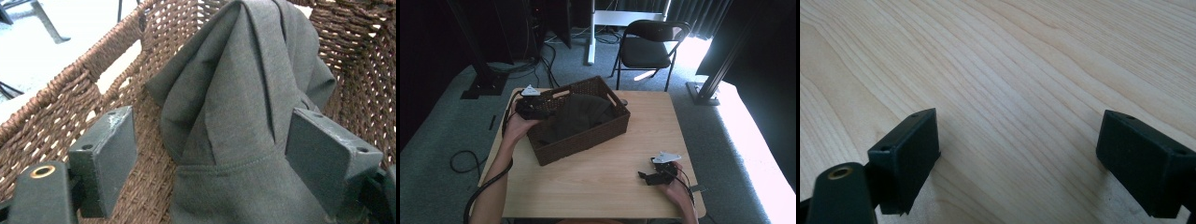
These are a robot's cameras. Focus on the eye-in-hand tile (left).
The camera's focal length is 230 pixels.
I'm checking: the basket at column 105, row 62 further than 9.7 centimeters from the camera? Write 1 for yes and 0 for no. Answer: 1
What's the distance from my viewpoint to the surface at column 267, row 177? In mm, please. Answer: 174 millimeters.
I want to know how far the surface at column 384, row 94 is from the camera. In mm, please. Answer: 228 millimeters.
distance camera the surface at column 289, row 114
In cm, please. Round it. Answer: 18 centimeters.
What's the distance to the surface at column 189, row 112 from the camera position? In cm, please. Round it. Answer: 22 centimeters.
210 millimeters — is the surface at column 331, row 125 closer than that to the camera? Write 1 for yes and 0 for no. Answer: 1
